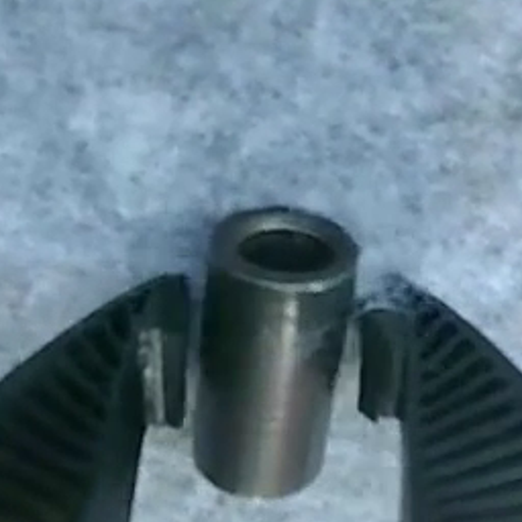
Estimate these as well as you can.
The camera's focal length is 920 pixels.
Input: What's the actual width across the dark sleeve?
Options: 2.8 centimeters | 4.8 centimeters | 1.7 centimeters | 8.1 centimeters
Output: 1.7 centimeters
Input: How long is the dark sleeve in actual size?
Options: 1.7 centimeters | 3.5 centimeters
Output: 3.5 centimeters
